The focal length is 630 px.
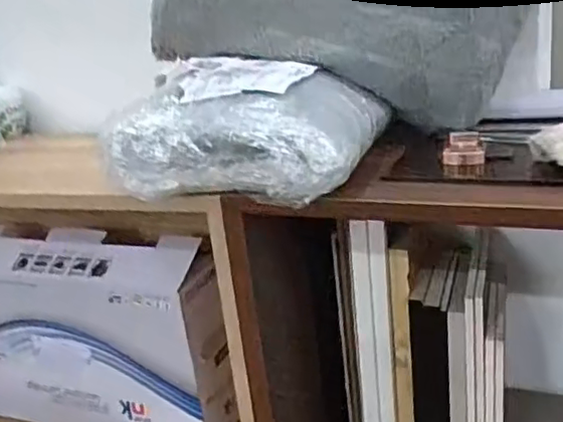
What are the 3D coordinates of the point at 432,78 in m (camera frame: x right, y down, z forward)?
(0.146, -0.128, 0.608)

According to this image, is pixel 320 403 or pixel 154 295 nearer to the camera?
pixel 320 403

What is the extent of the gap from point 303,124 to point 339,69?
6.20 inches

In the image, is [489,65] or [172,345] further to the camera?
[172,345]

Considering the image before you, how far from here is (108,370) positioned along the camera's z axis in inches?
36.39

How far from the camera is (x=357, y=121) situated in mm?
543

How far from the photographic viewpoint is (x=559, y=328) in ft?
2.681

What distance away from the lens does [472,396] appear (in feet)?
2.162

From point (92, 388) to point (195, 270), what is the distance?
270 millimetres

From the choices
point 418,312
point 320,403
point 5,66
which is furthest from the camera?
point 5,66

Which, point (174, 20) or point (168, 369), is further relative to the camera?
point (168, 369)

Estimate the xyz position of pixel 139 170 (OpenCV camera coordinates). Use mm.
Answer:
(-123, -35, 544)

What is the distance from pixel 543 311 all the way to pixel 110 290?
58.3 cm

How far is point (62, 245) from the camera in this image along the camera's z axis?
3.000ft

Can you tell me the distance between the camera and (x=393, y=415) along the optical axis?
0.736 meters

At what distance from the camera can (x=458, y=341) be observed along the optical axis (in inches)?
25.19

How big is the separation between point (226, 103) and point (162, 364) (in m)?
0.474

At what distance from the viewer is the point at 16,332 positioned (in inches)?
38.41

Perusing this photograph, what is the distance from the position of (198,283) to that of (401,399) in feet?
0.977

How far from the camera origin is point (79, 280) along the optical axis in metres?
0.907

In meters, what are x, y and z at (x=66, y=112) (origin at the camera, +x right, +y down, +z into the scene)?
(-0.528, -0.244, 1.543)

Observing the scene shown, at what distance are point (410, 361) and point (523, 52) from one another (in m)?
0.370

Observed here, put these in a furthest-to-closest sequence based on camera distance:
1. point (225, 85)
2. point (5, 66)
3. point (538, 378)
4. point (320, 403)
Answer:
point (5, 66), point (538, 378), point (320, 403), point (225, 85)
